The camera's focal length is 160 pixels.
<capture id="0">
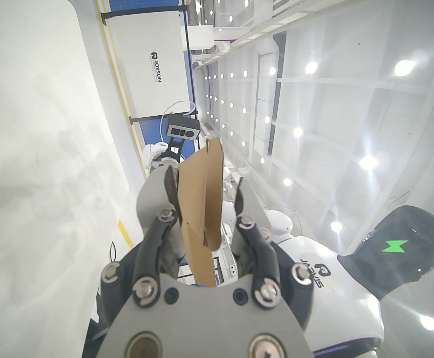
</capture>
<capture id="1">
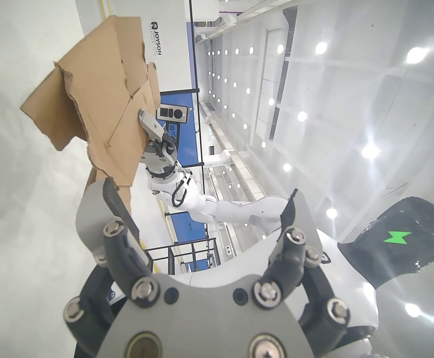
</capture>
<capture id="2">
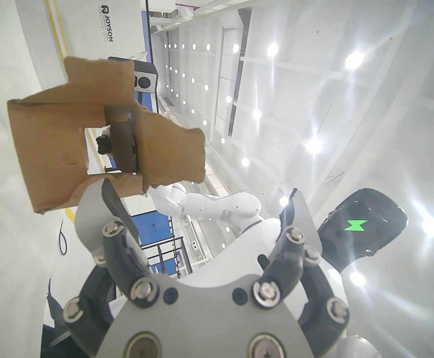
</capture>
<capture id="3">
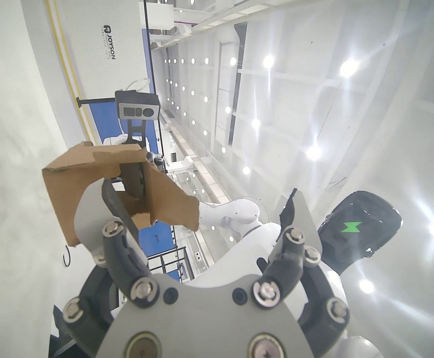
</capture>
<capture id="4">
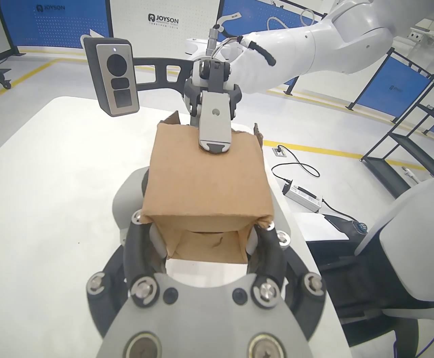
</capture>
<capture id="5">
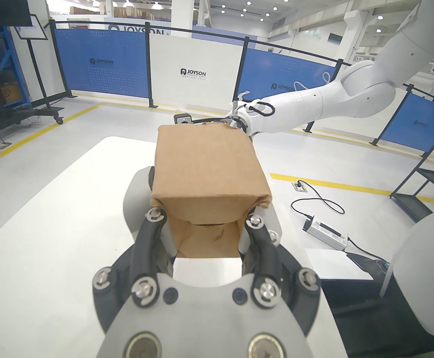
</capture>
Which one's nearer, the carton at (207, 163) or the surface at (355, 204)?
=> The carton at (207, 163).
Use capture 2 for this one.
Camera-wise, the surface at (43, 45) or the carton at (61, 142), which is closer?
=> The carton at (61, 142).
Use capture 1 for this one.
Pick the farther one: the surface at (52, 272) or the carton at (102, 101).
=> The surface at (52, 272).
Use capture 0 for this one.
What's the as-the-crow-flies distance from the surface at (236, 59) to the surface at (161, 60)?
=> About 5.15 metres.
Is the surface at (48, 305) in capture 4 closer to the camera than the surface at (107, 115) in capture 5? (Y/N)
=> Y.
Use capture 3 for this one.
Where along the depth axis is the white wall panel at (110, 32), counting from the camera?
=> About 2.00 metres.
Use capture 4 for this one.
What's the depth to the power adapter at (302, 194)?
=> About 1.17 metres.
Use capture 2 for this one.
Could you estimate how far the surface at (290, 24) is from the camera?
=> About 3.30 metres.
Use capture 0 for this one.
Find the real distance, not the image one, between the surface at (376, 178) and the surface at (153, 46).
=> About 4.63 metres.
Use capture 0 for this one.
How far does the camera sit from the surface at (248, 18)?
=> About 4.58 metres.
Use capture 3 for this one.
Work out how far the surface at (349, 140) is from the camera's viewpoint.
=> About 3.16 metres.
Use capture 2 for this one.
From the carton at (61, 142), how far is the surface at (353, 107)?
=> About 4.30 metres.
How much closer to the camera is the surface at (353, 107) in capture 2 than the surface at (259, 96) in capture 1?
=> 2.71 metres.
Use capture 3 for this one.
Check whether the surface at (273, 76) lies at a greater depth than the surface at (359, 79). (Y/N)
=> Y.
